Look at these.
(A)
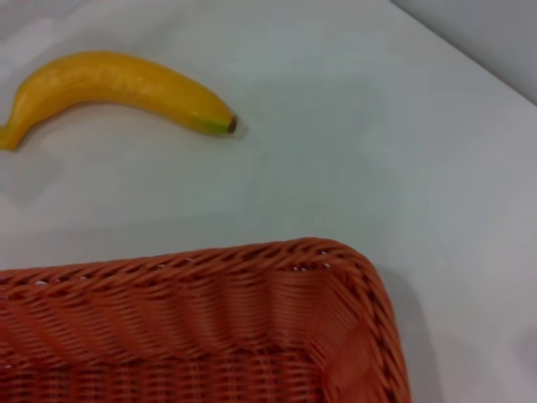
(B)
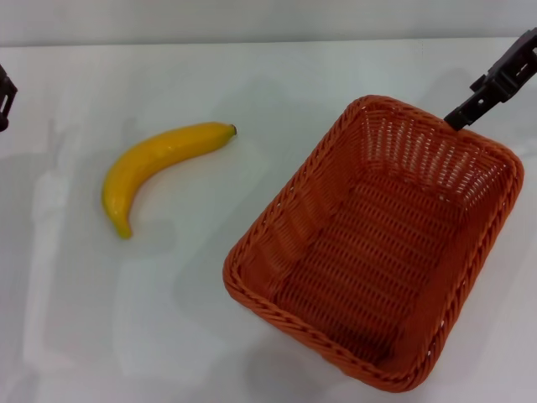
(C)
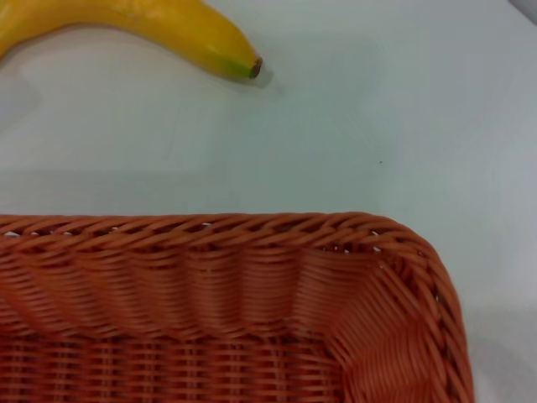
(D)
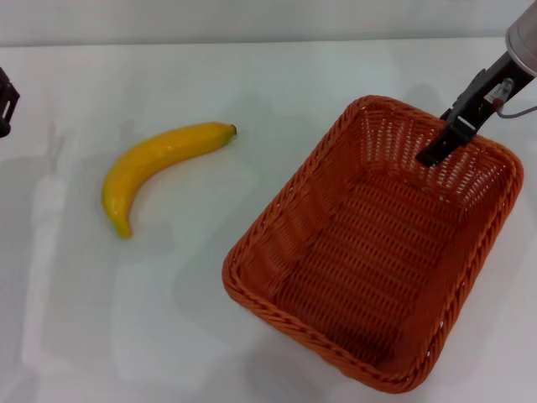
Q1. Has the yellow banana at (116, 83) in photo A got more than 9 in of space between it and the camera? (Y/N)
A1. Y.

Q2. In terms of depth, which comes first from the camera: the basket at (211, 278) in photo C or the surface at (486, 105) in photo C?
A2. The closer one is the basket at (211, 278) in photo C.

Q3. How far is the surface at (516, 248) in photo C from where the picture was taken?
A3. 11.5 in from the camera.

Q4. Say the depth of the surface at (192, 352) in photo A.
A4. Roughly 12.1 in.

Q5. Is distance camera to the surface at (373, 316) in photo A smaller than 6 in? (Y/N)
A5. N.

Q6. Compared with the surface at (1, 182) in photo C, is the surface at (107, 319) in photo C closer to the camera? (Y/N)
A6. Y.

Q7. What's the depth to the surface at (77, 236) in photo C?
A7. Maybe 8.1 in.

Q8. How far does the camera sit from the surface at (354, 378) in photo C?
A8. Depth: 9.7 in.

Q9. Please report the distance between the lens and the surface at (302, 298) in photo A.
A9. 10.9 in, roughly.

